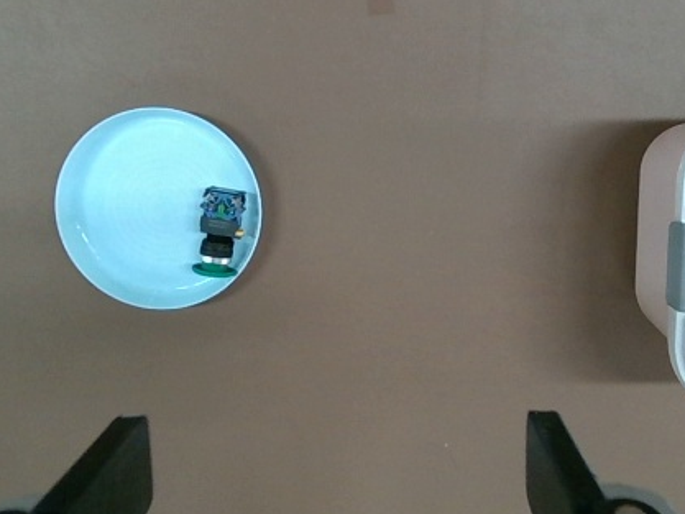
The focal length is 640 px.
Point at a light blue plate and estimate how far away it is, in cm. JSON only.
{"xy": [135, 178], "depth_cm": 57.8}
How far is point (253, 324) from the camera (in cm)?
60.1
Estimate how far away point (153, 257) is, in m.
0.59
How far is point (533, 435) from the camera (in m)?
0.14
